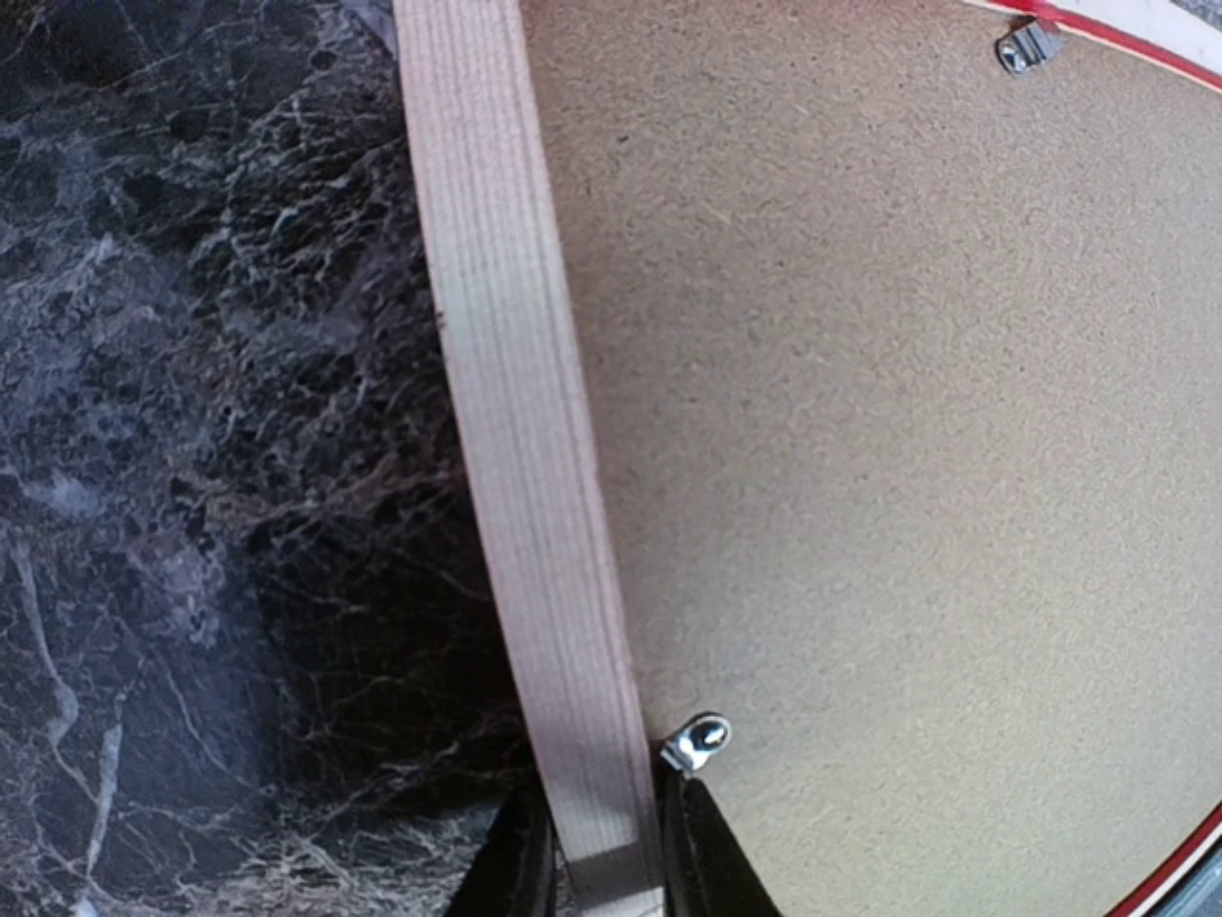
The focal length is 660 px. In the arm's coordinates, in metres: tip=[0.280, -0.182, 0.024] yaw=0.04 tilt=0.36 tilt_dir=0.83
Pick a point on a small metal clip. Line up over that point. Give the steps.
Small metal clip: pixel (707, 734)
Going straight down, the gripper lands at: (610, 808)
Gap right in the image ≈ 0.018 m
Gap up in the image ≈ 0.007 m
Image right, in the arm's axes = (cos(yaw), sin(yaw)) = (cos(0.04), sin(0.04)) = (0.999, 0.040)
Image up, in the arm's axes = (-sin(yaw), cos(yaw)) = (-0.040, 0.999)
Move = gap right · image right + gap up · image up = 0.018 · (0.999, 0.040) + 0.007 · (-0.040, 0.999) = (0.018, 0.008) m
Goal = tip + move = (0.280, -0.182) + (0.018, 0.008) = (0.298, -0.174) m
Length of the move = √(0.018² + 0.008²) = 0.01970 m
Lined up before the move (within 0.02 m)? 0.01970 < 0.02, so yes
